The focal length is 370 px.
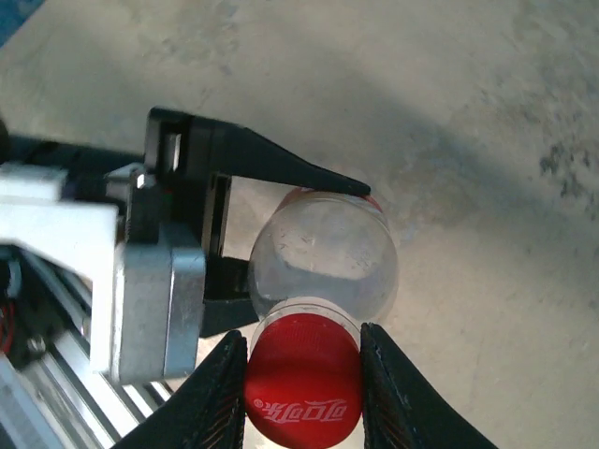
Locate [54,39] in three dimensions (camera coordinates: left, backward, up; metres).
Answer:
(0.309, -0.458, 0.231)

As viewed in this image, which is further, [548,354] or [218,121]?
[548,354]

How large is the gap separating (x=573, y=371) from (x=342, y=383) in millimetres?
302

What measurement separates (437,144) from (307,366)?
1.009 ft

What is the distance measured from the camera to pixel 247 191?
370 millimetres

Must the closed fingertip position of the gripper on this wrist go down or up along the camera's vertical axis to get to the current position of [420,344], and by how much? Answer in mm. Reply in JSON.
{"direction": "down", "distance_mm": 72}

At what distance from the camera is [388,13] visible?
14.95 inches

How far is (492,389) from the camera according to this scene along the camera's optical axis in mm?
296

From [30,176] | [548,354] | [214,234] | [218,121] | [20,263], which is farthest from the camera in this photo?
[20,263]

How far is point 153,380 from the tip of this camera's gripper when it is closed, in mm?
47

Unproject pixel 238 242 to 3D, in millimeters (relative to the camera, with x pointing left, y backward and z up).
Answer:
(60, -360, -20)

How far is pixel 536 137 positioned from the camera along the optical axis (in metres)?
0.329

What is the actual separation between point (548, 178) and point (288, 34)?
295mm

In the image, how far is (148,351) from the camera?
0.102 meters

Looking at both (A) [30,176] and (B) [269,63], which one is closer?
(A) [30,176]

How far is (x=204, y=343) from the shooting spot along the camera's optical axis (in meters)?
0.345

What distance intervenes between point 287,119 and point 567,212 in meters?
0.269

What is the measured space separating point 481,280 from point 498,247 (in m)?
0.032

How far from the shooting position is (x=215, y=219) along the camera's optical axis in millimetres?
196

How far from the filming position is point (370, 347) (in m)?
0.084

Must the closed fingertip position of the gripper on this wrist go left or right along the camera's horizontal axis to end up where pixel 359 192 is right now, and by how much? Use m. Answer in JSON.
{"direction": "right", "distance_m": 0.026}

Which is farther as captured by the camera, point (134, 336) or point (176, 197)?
point (176, 197)

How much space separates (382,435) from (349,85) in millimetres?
349

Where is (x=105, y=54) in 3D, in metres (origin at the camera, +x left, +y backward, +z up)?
(0.234, -0.438, 0.202)

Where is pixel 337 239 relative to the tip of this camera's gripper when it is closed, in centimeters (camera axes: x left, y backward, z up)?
(-1.3, -4.7, 2.6)

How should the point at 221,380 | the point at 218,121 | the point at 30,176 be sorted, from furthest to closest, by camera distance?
the point at 218,121, the point at 30,176, the point at 221,380

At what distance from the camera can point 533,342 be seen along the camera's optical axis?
11.71 inches
